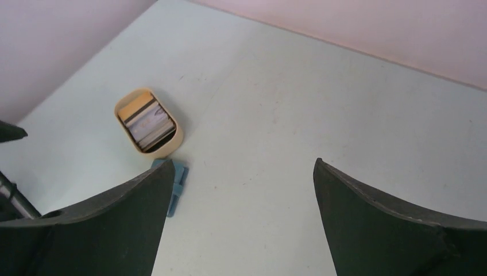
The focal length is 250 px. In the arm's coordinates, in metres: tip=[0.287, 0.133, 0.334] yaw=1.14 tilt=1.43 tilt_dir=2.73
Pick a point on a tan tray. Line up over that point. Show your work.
Tan tray: at (167, 148)
Where the gripper would land: (275, 242)
Error right in the image ≈ -0.210 m
Error up in the image ≈ 0.185 m
Image right, in the arm's axes = (cos(yaw), sin(yaw)) = (cos(1.14), sin(1.14)) = (0.418, 0.909)
Image up, in the arm's axes = (-sin(yaw), cos(yaw)) = (-0.909, 0.418)
Move = error right × image right + error up × image up = -0.210 × (0.418, 0.909) + 0.185 × (-0.909, 0.418) = (-0.256, -0.114) m
Goal = tip + move = (0.287, 0.133) + (-0.256, -0.114) = (0.031, 0.019) m
Length of the move = √((-0.256)² + (-0.114)²) = 0.280 m
Lined up before moving (within 0.02 m)? 0.280 ≥ 0.02, so no
